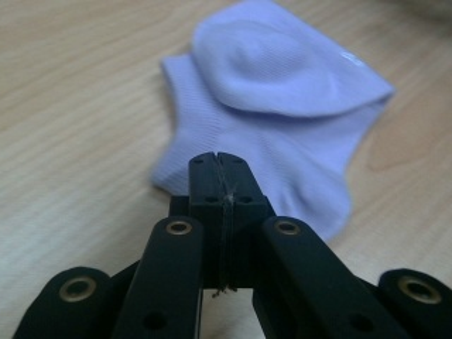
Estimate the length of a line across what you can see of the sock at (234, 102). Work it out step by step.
Physical span ≈ 9.1 cm
Opposite edges: (166, 78), (356, 145)
Span in pixels = sqrt((356 - 166)^2 + (145 - 78)^2) = 201 px
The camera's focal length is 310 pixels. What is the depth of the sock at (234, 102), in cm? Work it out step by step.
Depth = focal length * physical span / span in pixels = 310 * 9.1 / 201 = 14.0 cm
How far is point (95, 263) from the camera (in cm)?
10.7
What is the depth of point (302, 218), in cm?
10.2
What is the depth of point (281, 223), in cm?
7.3
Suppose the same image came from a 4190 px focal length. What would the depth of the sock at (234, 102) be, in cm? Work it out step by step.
Depth = focal length * physical span / span in pixels = 4190 * 9.1 / 201 = 189.7 cm
